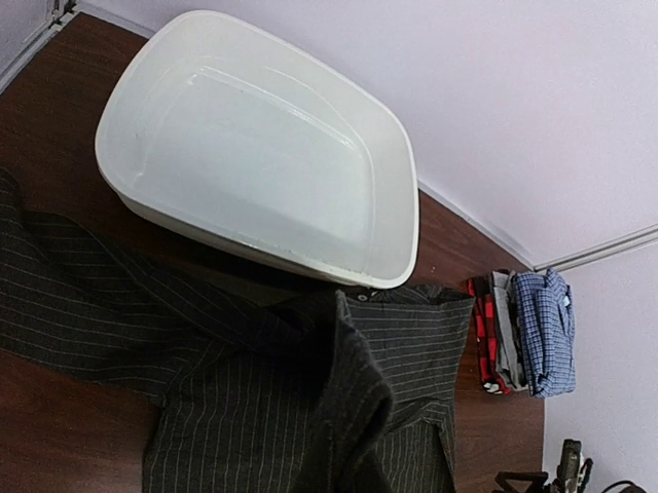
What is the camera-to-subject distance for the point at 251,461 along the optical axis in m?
0.281

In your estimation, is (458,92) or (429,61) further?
(458,92)

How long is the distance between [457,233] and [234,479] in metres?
0.541

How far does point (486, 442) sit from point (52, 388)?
623 millimetres

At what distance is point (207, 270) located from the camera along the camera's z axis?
32.4cm

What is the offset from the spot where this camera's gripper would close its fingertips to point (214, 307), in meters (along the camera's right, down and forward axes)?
(-0.109, -0.009, 0.194)

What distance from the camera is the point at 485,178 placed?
1.949 ft

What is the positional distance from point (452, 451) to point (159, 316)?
1.445ft

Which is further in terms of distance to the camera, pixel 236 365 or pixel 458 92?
pixel 458 92

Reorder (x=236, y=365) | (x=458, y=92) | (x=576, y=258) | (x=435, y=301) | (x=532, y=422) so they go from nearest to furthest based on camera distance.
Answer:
(x=236, y=365), (x=458, y=92), (x=435, y=301), (x=532, y=422), (x=576, y=258)

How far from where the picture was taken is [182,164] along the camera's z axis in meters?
0.334

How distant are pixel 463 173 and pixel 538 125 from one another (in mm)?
170

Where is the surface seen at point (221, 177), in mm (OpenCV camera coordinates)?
(-128, -88, 360)

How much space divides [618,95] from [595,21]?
139 mm

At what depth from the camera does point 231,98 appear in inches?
15.61

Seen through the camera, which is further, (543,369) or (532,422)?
(532,422)

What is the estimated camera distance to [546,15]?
0.982 feet

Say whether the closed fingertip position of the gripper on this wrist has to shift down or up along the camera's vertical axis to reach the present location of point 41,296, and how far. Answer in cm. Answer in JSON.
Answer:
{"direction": "up", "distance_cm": 2.2}

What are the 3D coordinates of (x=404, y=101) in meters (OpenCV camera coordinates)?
(0.098, -0.230, 0.469)

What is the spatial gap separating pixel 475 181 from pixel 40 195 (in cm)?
65.7

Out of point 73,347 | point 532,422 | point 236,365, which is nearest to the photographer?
point 73,347

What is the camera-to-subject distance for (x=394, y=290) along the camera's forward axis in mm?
456

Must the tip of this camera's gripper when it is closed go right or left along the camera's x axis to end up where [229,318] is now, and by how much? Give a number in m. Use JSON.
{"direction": "left", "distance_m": 0.097}

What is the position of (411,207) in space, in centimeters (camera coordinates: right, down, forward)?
(9.3, -6.2, 42.6)

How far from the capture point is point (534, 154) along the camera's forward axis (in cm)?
51.8

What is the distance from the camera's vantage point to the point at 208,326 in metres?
0.287

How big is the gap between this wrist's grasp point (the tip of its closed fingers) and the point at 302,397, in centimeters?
26.1
